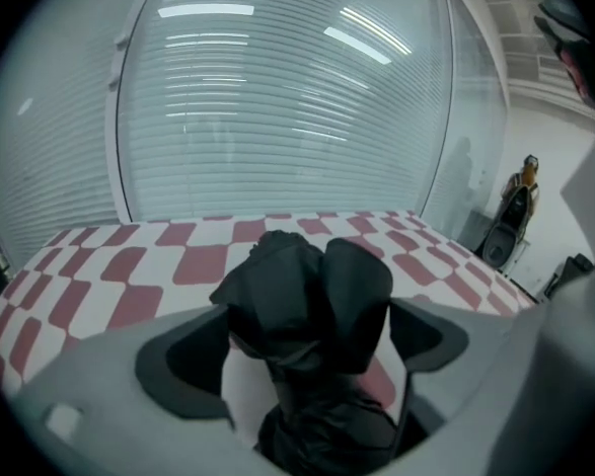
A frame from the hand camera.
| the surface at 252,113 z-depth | 26.7 cm. |
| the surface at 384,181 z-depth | 48.4 cm. |
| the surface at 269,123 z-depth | 28.8 cm. |
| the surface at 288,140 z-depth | 32.3 cm. |
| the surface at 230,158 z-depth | 30.1 cm. |
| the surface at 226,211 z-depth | 35.5 cm. |
